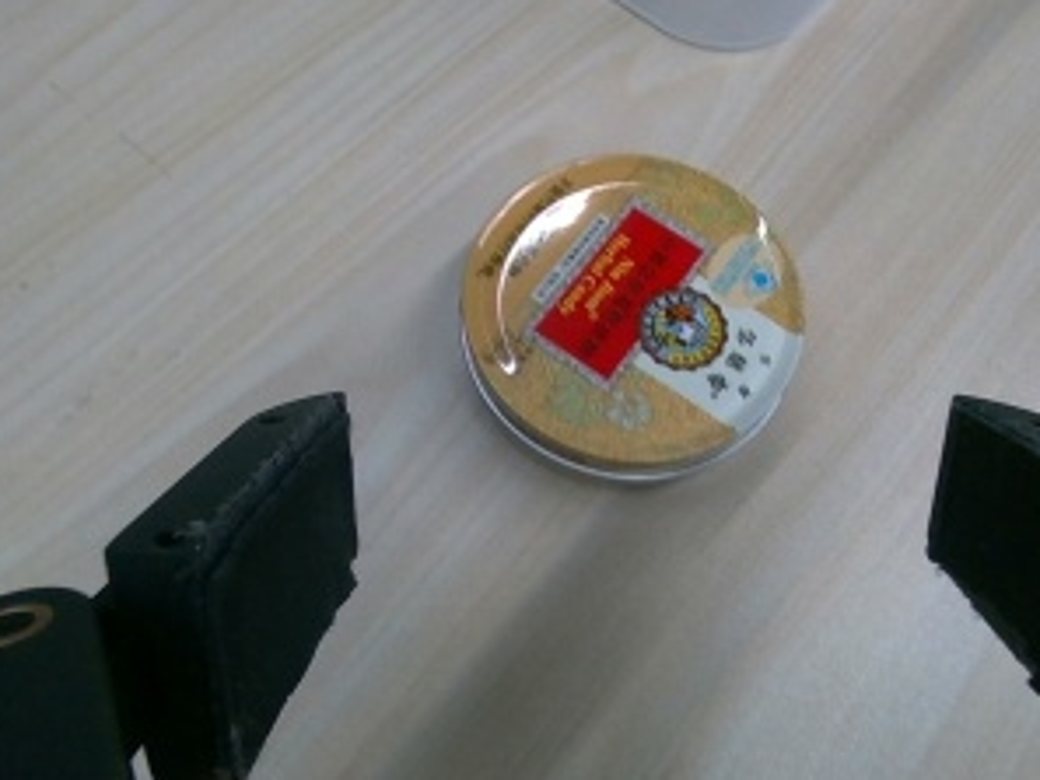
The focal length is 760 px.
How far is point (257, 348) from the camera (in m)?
0.170
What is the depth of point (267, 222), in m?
0.182
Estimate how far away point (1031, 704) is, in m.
0.153
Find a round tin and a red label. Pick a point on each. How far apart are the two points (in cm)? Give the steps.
Round tin: pixel (632, 309), depth ≈ 15.3 cm
Red label: pixel (646, 257), depth ≈ 15.7 cm
Gap in the image plane ≈ 1.2 cm
Depth gap = 15.7 − 15.3 = 0.4 cm
Total distance = √(gap in the image plane² + depth gap²) = √(1.2² + 0.4²) = 1.3 cm
